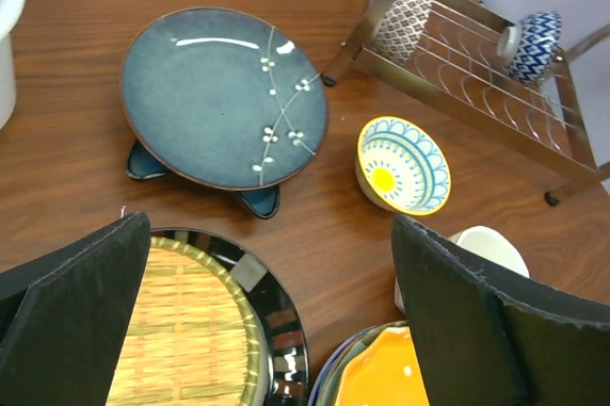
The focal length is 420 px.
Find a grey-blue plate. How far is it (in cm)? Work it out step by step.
Position in the image: (225, 99)
Edge pixels: (123, 65), (325, 132)
Apparent size = √((325 − 123)² + (132 − 65)²) = 213 px
Real size ≈ 20.7 cm
Depth = focal length × real size ÷ apparent size = 420 × 20.7 ÷ 213 = 40.8 cm
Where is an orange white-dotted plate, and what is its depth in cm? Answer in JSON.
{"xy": [382, 376], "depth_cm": 34.5}
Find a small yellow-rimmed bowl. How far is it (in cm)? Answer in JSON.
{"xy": [400, 171], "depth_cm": 51.2}
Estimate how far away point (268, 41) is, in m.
0.468
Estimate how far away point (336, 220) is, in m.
0.461
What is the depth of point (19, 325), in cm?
7.6
